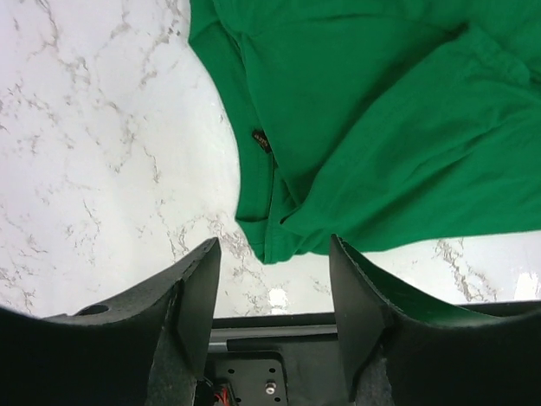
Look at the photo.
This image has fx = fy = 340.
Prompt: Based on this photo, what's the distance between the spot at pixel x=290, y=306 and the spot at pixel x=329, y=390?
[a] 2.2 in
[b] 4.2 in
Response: b

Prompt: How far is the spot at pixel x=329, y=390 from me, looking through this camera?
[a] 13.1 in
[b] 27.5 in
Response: a

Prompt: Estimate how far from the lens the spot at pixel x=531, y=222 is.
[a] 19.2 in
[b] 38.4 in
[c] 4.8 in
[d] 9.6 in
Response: d

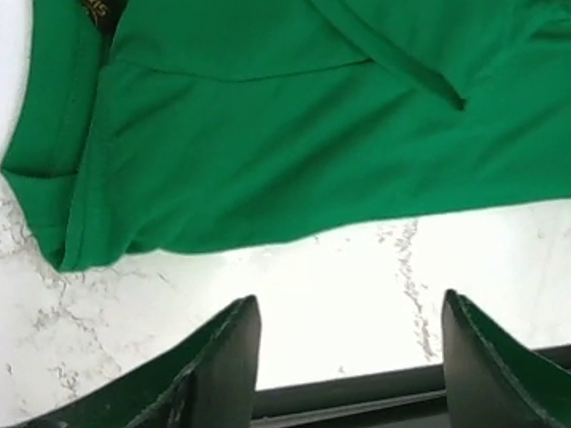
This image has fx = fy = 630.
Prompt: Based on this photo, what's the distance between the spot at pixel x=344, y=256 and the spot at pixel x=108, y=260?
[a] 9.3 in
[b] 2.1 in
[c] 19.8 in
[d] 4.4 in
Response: d

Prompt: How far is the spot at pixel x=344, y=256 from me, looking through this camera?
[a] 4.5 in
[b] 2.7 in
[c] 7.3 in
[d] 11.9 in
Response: d

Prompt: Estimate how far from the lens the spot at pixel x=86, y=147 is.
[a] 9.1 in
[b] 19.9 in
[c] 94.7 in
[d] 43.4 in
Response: a

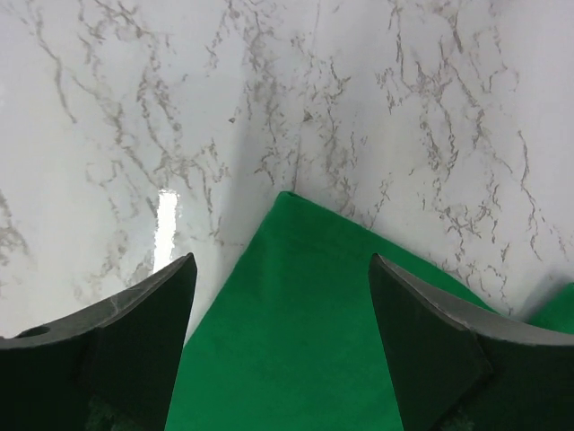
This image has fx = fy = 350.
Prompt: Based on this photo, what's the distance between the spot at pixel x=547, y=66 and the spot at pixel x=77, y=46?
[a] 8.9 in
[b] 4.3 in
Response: a

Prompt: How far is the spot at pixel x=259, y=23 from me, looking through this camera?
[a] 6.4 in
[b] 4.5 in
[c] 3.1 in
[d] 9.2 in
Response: a

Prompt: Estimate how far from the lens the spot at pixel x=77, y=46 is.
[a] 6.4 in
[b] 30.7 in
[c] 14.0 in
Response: a

